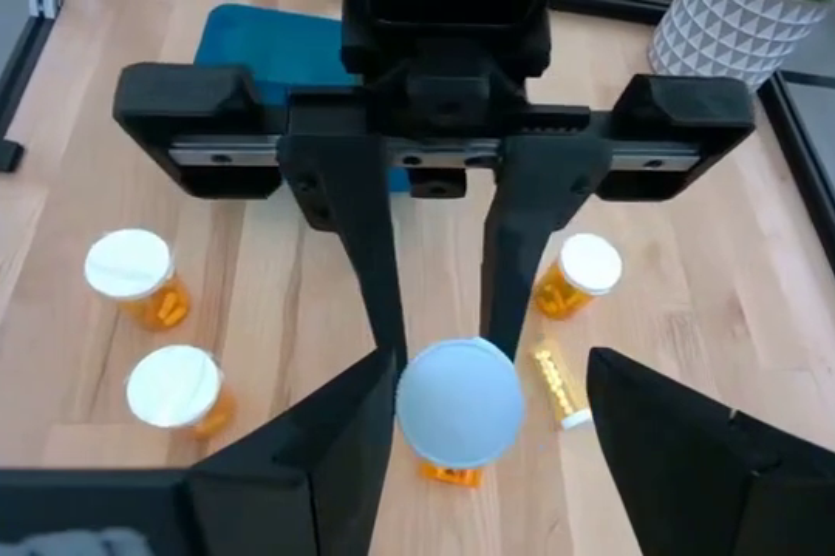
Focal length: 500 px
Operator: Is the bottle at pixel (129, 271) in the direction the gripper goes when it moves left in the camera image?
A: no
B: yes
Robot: B
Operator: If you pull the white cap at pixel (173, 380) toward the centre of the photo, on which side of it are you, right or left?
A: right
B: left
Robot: A
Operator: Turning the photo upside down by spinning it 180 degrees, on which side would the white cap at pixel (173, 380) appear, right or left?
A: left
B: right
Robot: B
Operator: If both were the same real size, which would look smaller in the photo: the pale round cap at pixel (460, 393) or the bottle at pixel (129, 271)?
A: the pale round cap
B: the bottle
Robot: B
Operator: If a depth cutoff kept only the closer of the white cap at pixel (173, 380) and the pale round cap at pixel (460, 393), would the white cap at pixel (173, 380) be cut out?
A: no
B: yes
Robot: B
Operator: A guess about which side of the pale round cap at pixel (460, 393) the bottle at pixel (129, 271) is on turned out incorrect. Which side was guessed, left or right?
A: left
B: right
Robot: B
